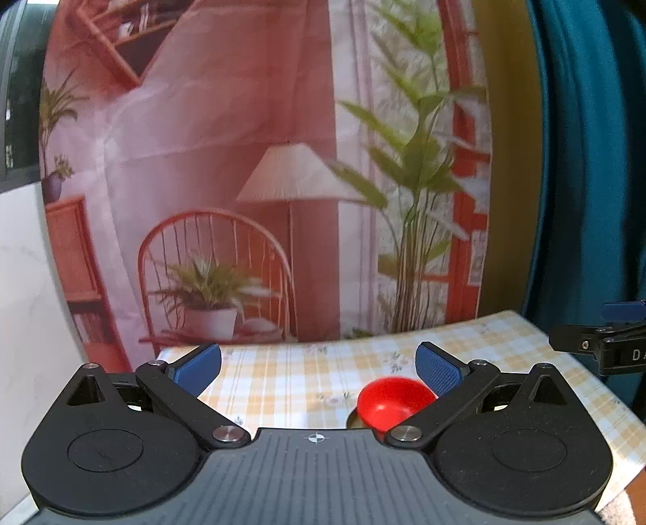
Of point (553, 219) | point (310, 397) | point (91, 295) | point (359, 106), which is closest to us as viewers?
point (310, 397)

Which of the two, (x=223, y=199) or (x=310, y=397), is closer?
(x=310, y=397)

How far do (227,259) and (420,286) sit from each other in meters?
0.494

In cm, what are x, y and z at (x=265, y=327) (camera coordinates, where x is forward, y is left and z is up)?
(78.6, 13.5, -14.5)

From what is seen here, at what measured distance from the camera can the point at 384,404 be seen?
44.3 cm

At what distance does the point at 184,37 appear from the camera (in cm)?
50.4

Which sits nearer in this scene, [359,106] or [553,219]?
[359,106]

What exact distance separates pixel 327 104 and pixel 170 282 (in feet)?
1.917

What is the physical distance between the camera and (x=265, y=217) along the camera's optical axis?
68.0cm

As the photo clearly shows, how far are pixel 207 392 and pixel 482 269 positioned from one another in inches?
29.39

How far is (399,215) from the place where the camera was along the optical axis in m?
0.689

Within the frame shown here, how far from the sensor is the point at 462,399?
72 millimetres

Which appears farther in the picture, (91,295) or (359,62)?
(91,295)

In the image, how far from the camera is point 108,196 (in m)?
0.634

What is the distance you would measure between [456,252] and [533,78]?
0.639 metres

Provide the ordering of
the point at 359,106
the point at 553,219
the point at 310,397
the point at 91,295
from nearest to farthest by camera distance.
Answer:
1. the point at 310,397
2. the point at 359,106
3. the point at 553,219
4. the point at 91,295

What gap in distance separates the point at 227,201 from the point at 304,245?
0.686 ft

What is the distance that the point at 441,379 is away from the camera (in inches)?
4.24

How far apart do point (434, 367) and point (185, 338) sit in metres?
0.806

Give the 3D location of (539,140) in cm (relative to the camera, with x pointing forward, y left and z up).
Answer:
(67.2, -68.3, 40.8)

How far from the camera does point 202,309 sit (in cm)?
75.7

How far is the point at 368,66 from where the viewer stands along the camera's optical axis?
1.837ft

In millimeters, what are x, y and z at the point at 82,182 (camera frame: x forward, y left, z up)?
(609, 638, 247)
